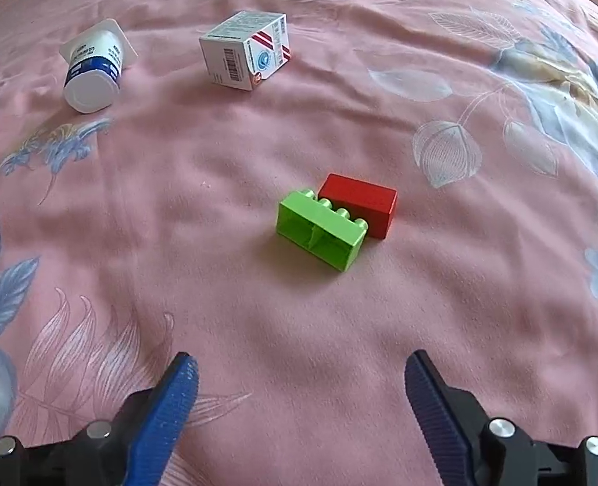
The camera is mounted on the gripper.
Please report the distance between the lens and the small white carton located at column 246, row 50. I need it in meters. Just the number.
0.222
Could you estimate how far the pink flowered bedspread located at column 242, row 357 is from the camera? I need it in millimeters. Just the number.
160
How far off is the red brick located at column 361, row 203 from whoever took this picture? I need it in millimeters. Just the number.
182
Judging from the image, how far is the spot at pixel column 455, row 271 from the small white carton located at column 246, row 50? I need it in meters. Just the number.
0.196
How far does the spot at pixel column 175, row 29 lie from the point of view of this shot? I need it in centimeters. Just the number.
33.0
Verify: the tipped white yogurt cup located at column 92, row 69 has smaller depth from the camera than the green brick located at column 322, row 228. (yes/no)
no
